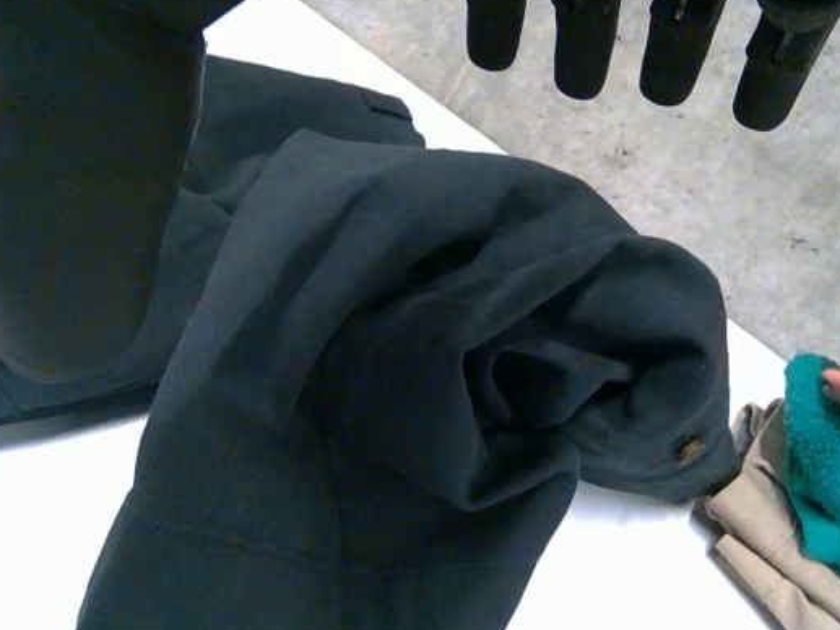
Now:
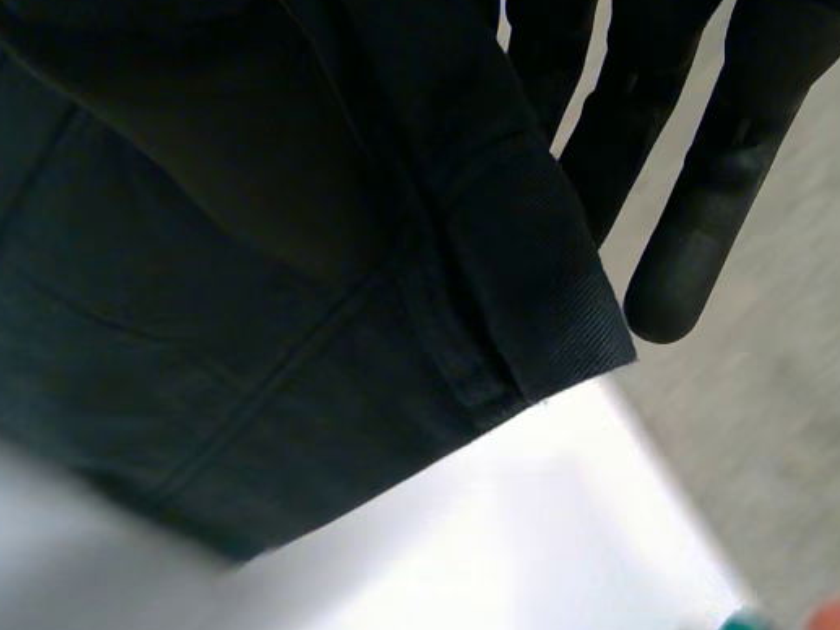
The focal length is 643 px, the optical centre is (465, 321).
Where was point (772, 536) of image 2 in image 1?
[807, 297]
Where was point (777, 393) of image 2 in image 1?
[771, 166]
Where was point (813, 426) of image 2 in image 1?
[812, 182]
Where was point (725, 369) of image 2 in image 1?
[717, 162]
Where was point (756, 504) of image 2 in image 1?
[784, 274]
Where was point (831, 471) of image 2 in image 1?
out of view
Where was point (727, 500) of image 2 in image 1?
[757, 282]
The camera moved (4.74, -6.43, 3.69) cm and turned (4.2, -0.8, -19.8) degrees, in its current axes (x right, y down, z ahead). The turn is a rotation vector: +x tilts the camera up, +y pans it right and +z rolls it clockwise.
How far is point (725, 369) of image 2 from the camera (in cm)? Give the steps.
In image 1: (717, 162)
Lens distortion: small
With the camera's turn undone = (717, 162) rotated by (-4.2, 0.8, 19.8) degrees = (756, 305)
Shift in y = 305 - 369 = -64 px
Pixels from centre = 305 - 321 = -16 px
Depth = (focal length * move down - pixels from centre * move ahead) / shift = (643 * (-6.43) - (-16) * 3.69) / (-64) = (-4134.49 - (-59.04)) / (-64) = -4075.45 / (-64) = 63.7 cm
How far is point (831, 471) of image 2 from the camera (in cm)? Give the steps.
In image 1: out of view, so can't triangulate
Depth ≈ 59.3 cm
